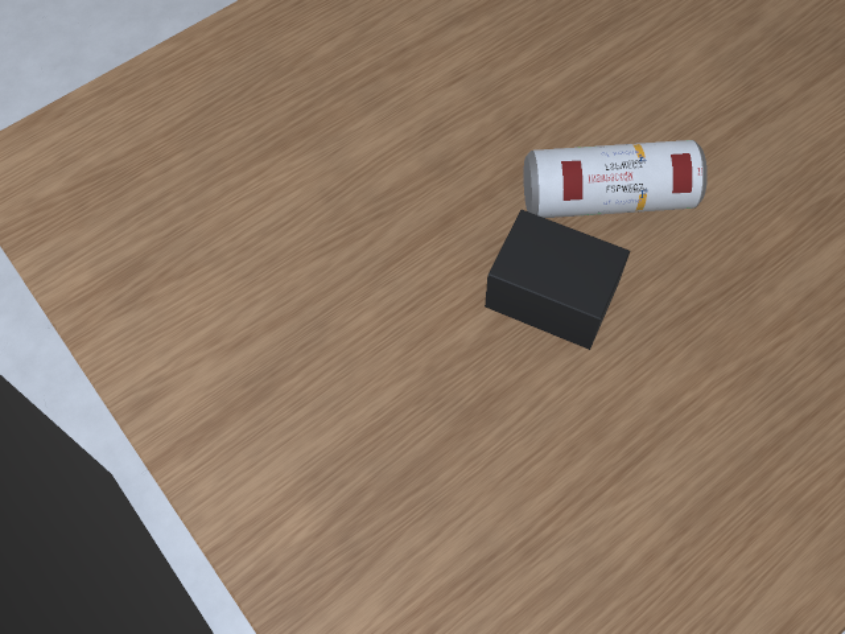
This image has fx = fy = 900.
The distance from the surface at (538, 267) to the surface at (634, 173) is 11.2 cm.
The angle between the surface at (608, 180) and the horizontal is 35°.
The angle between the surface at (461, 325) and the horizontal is 0°.
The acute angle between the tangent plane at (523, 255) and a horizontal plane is 0°.
